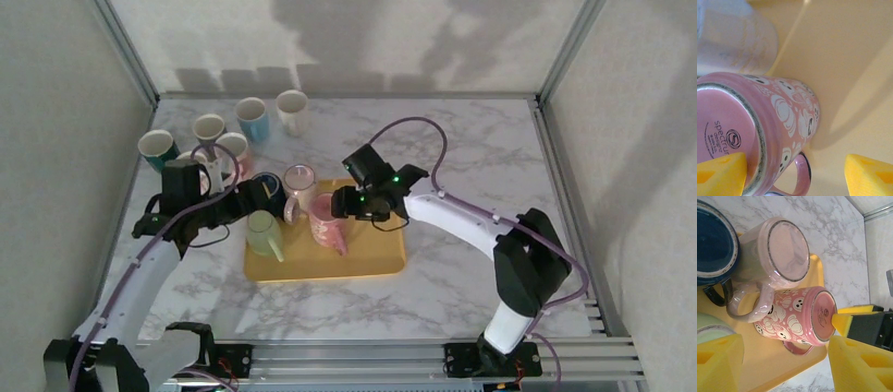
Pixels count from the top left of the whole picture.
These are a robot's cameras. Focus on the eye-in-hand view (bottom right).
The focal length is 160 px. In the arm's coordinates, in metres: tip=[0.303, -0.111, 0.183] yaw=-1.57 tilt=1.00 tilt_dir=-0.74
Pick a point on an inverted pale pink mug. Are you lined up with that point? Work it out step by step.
Inverted pale pink mug: at (785, 245)
Going straight down, the gripper lands at: (730, 334)
Offset right in the image: about 0.052 m
Offset up in the image: about 0.097 m
Image right, in the arm's axes = (cos(yaw), sin(yaw)) = (cos(-1.57), sin(-1.57)) = (0.001, -1.000)
Image up, in the arm's axes = (-sin(yaw), cos(yaw)) = (1.000, 0.001)
Move = offset right * image right + offset up * image up = 0.052 * (0.001, -1.000) + 0.097 * (1.000, 0.001) = (0.097, -0.052) m
Target = tip + move = (0.303, -0.111) + (0.097, -0.052) = (0.400, -0.163) m
Distance to move = sqrt(0.097^2 + (-0.052)^2) = 0.110 m
Lined up (within 0.02 m)? 0.110 >= 0.02, so no
